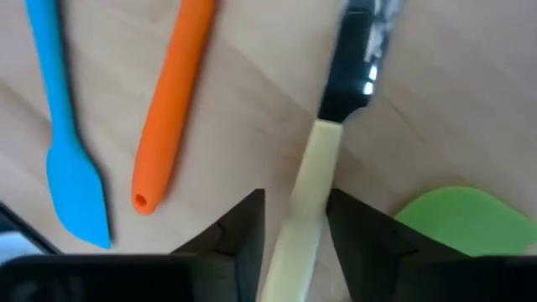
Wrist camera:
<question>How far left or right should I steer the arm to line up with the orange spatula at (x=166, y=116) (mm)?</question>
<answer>48 mm to the left.</answer>
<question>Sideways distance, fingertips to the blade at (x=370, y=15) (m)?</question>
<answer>0.018 m to the right.</answer>
